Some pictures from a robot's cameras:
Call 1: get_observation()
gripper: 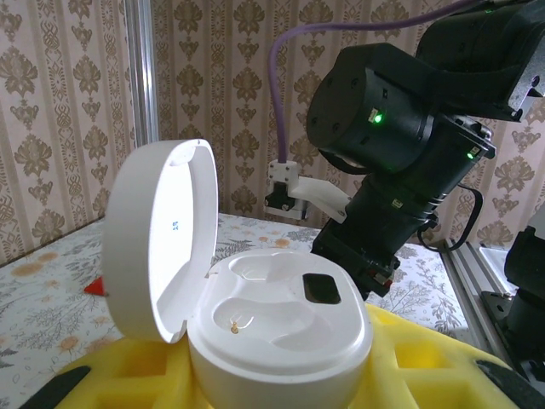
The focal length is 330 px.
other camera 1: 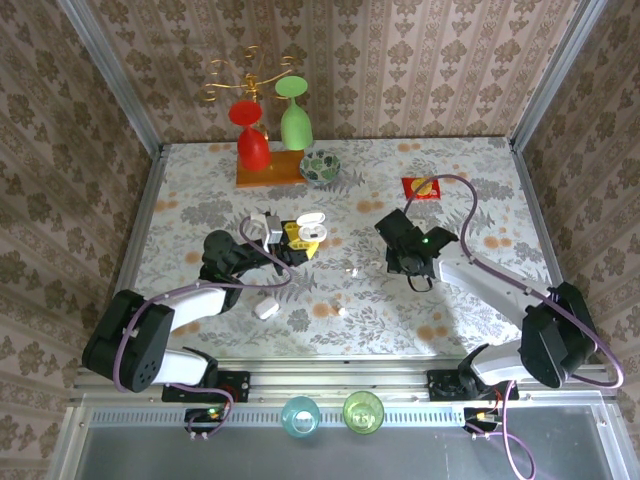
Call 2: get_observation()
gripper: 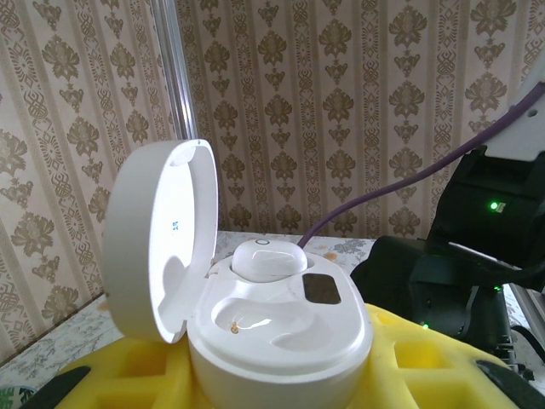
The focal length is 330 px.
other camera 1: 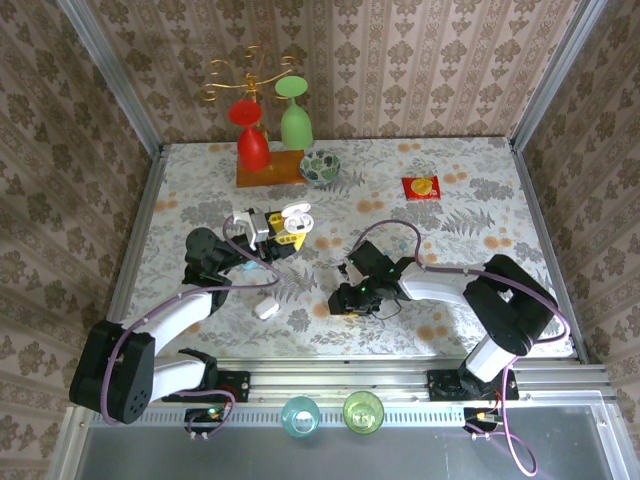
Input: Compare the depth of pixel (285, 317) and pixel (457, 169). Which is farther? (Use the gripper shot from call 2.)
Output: pixel (457, 169)
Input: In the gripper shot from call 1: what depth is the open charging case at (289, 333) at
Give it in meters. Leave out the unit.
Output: 0.074
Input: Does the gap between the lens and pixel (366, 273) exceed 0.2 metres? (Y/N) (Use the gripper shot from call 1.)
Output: Y
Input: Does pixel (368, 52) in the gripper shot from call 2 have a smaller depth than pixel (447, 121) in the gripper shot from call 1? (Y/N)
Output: N
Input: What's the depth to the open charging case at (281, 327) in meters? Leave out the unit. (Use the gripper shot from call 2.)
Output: 0.067
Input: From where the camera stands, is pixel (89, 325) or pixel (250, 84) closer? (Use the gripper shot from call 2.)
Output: pixel (89, 325)
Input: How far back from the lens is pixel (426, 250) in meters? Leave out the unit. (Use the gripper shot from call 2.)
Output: 0.200
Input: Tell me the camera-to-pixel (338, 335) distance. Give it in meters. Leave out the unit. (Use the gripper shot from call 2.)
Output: 0.063
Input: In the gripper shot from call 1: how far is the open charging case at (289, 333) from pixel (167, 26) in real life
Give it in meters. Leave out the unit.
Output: 0.832
